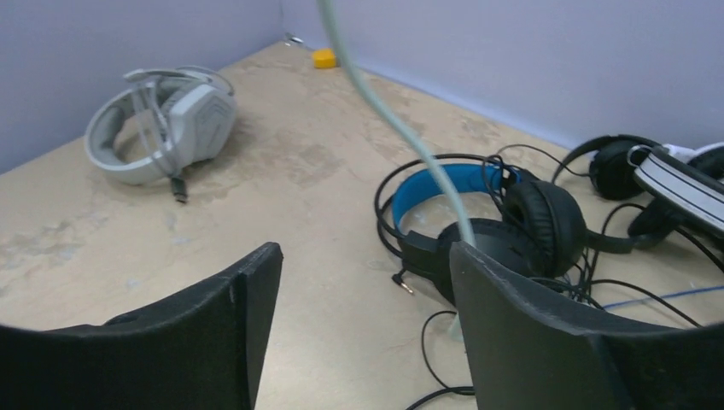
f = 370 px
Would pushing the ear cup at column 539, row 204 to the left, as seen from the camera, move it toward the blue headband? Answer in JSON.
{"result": "yes"}
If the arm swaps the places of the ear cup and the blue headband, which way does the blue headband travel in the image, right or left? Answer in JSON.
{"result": "right"}
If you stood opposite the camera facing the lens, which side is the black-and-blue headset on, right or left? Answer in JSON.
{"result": "left"}
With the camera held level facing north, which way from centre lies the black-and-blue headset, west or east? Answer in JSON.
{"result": "east"}
